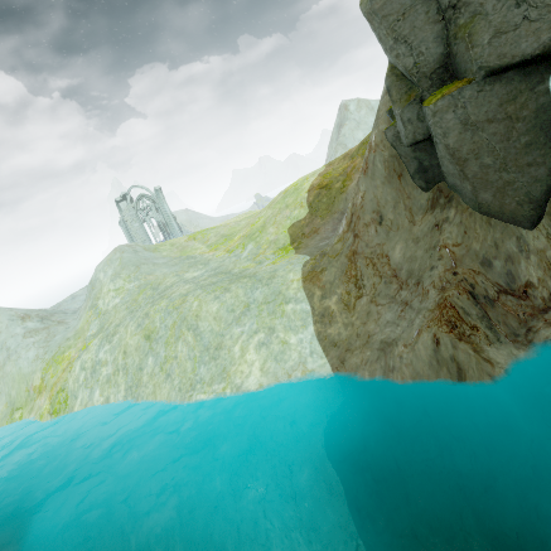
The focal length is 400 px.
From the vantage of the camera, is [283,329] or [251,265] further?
[251,265]

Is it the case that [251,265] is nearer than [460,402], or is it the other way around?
[460,402]

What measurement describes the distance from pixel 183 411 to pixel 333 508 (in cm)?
832

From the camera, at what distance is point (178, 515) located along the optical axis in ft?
56.6

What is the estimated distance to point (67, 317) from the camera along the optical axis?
36246 mm

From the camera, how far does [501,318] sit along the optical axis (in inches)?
540

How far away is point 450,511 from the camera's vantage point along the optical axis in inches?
527

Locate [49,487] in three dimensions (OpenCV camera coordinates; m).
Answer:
(-12.52, 11.55, 22.91)

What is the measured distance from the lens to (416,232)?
1670cm

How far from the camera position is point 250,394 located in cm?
1817

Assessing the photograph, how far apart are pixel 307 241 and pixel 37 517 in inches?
819

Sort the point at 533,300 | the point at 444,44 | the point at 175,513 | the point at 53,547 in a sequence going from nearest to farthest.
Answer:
the point at 444,44 < the point at 533,300 < the point at 175,513 < the point at 53,547

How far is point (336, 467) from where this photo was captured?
49.9ft

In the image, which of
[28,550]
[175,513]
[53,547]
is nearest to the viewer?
[175,513]

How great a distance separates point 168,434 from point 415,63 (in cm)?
1892

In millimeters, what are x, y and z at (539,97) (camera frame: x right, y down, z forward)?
(8228, -5625, 12602)

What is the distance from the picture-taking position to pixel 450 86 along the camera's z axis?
12961mm

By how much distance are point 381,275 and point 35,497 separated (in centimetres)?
2254

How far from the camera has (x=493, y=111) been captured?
1248 centimetres

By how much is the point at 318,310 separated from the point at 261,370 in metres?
3.70

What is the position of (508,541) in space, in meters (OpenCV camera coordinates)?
(6.47, 7.34, 12.49)

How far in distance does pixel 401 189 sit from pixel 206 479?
14507 mm

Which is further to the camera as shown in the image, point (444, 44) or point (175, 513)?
point (175, 513)
